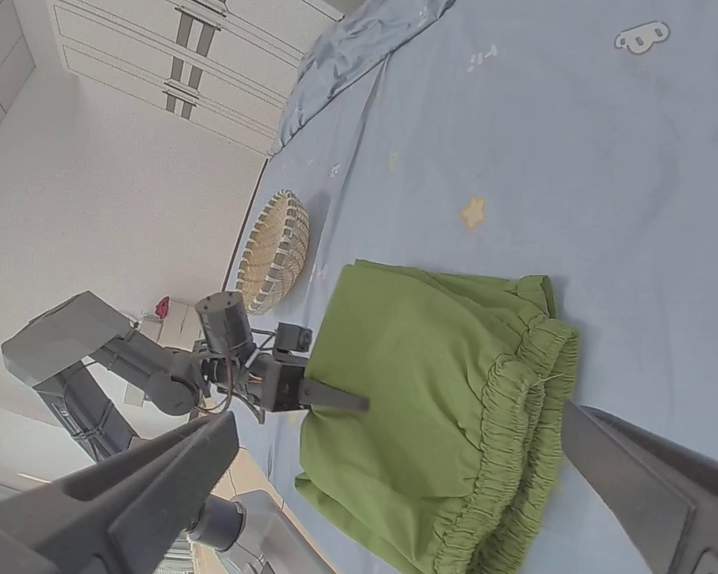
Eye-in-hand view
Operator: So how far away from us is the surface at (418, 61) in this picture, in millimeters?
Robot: 550 mm
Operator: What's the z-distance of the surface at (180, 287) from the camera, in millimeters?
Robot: 3211 mm
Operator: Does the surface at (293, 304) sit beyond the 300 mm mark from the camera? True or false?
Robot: true
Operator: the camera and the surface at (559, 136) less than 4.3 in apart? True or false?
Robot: false
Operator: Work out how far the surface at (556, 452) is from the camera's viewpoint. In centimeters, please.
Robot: 19.9 cm
